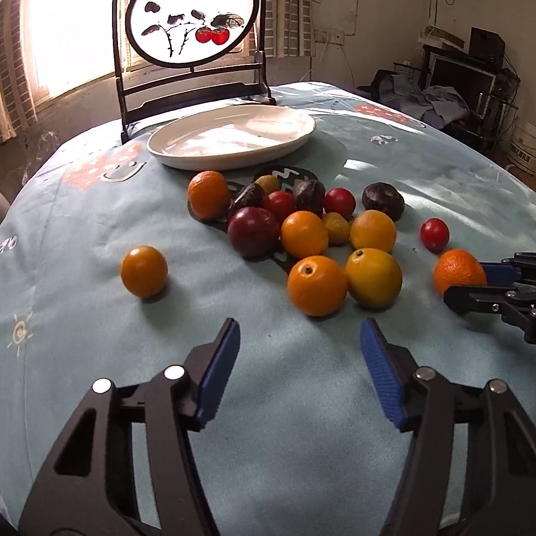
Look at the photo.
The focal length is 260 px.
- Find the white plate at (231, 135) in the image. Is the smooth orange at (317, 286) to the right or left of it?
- Right.
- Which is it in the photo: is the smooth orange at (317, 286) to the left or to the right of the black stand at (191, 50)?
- Right.
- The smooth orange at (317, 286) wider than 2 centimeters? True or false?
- True.
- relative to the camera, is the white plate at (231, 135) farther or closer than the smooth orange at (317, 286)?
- Farther.
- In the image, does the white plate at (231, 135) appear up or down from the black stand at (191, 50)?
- Down.
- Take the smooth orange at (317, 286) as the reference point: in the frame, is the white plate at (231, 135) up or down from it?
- Up.
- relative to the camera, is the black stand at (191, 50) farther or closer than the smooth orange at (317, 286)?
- Farther.
